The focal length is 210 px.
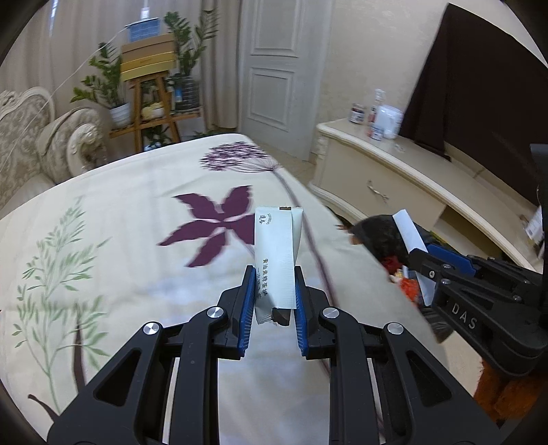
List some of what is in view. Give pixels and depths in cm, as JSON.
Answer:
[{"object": "white snack wrapper", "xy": [277, 252], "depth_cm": 12.3}, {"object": "floral bedspread", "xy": [119, 212], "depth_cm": 21.7}, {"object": "bin", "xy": [377, 232], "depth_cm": 38.9}]

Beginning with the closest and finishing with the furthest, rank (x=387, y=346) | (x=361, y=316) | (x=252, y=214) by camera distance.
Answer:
(x=387, y=346)
(x=361, y=316)
(x=252, y=214)

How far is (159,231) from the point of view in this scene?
20.1cm

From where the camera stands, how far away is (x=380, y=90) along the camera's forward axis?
0.85 meters

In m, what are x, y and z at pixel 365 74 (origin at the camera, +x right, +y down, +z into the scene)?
(0.579, -0.929, 1.012)

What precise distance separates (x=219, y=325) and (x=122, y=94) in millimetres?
1390

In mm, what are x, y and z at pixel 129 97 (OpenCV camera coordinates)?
(-825, -707, 839)

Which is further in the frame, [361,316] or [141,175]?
[141,175]

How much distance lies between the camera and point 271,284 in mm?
110

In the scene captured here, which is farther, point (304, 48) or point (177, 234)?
point (304, 48)

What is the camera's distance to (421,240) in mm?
155

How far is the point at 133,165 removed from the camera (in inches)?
11.79

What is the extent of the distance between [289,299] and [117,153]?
5.943 ft

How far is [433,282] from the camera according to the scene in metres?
0.13

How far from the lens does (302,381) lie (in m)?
0.11

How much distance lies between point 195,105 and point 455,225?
150.8 centimetres

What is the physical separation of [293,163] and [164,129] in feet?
3.29

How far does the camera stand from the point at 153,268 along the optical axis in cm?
16.8
